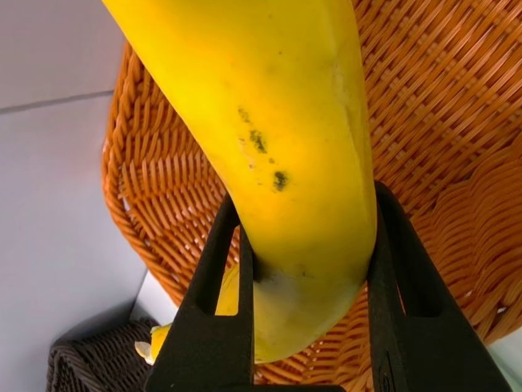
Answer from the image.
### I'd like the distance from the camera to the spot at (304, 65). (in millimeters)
about 66 mm

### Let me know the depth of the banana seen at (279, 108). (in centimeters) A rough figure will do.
about 7 cm

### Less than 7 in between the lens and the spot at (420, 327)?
yes

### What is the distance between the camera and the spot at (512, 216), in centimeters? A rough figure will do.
about 14 cm

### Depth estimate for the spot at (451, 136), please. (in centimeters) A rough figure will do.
about 18 cm

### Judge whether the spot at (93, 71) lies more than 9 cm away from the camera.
yes

